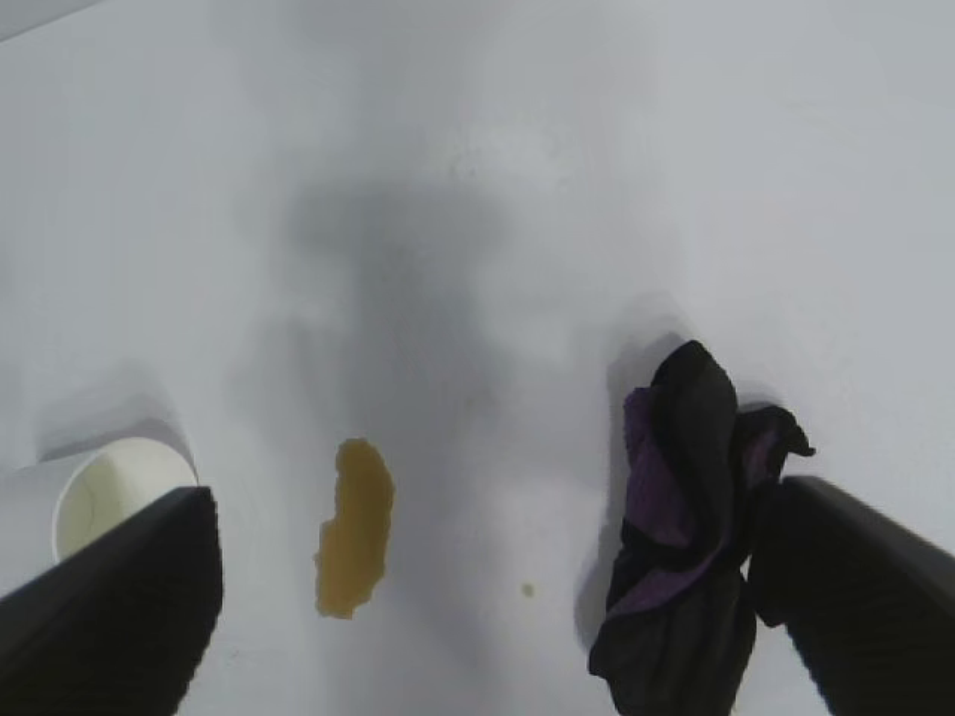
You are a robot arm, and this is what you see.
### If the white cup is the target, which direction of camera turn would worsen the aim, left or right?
Right

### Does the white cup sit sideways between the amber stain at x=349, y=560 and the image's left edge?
Yes

